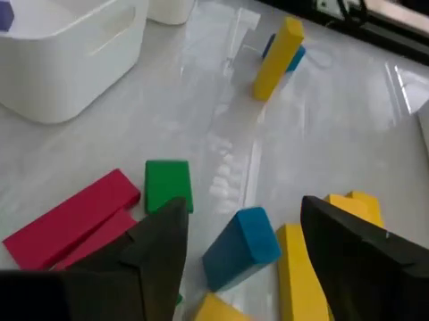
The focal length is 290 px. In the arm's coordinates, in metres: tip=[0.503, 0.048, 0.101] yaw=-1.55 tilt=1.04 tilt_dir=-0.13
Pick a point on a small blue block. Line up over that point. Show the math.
Small blue block: at (241, 242)
Going straight down, the gripper lands at: (191, 280)
Gap right in the image ≈ 0.010 m
Gap up in the image ≈ -0.001 m
Image right, in the arm's axes = (cos(yaw), sin(yaw)) = (cos(-1.55), sin(-1.55)) = (0.021, -1.000)
Image up, in the arm's axes = (-sin(yaw), cos(yaw)) = (1.000, 0.021)
Move = gap right × image right + gap up × image up = 0.010 × (0.021, -1.000) + (-0.001) × (1.000, 0.021) = (-0.001, -0.010) m
New position = tip + move = (0.503, 0.048) + (-0.001, -0.010) = (0.502, 0.038) m
Length of the move = √((-0.001)² + (-0.010)²) = 0.010 m
Already lined up (within 0.02 m)? 0.010 < 0.02, so yes
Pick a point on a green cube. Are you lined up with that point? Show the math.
Green cube: at (167, 184)
Going straight down, the gripper lands at: (191, 280)
Gap right in the image ≈ -0.023 m
Gap up in the image ≈ 0.052 m
Image right, in the arm's axes = (cos(yaw), sin(yaw)) = (cos(-1.55), sin(-1.55)) = (0.021, -1.000)
Image up, in the arm's axes = (-sin(yaw), cos(yaw)) = (1.000, 0.021)
Move = gap right × image right + gap up × image up = -0.023 × (0.021, -1.000) + 0.052 × (1.000, 0.021) = (0.052, 0.024) m
New position = tip + move = (0.503, 0.048) + (0.052, 0.024) = (0.555, 0.072) m
Length of the move = √(0.052² + 0.024²) = 0.057 m
Lined up (within 0.02 m)? 0.057 ≥ 0.02, so no
